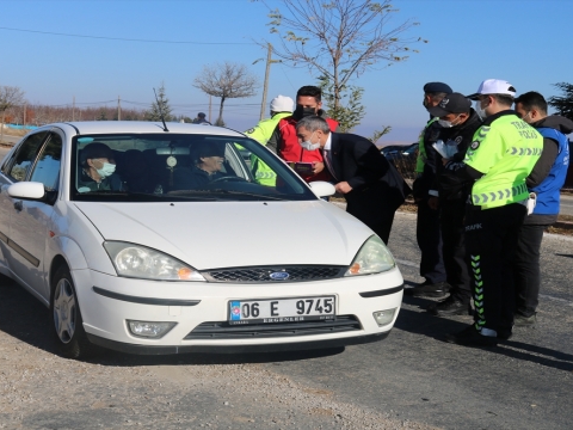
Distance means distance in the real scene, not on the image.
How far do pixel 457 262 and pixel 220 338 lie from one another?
9.64 ft

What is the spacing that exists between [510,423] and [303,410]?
979 millimetres

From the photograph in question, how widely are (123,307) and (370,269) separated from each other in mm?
1405

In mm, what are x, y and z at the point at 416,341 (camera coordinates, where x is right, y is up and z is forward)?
(859, -837, 5821)

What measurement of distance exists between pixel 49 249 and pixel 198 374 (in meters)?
1.23

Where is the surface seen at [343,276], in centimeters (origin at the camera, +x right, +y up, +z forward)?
(31, -33, 471)

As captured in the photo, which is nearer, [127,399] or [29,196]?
[127,399]

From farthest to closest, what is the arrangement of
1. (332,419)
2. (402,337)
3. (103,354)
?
1. (402,337)
2. (103,354)
3. (332,419)

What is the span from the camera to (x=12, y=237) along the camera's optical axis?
6227 millimetres

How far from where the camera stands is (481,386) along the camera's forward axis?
479 cm

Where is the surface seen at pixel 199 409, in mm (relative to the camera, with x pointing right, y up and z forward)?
(-418, -938, 4189)

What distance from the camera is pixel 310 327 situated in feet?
15.2

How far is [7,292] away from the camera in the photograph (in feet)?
22.8

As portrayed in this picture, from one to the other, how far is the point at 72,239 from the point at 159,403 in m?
1.14

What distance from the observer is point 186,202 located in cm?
532

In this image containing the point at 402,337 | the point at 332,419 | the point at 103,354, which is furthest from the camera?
the point at 402,337

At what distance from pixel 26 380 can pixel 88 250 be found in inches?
30.2

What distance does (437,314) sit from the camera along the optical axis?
6.71m

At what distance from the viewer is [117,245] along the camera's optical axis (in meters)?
4.56

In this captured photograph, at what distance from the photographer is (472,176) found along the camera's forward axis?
17.7ft

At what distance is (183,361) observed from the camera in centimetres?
501

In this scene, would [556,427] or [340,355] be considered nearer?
[556,427]

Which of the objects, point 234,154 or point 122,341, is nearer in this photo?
point 122,341
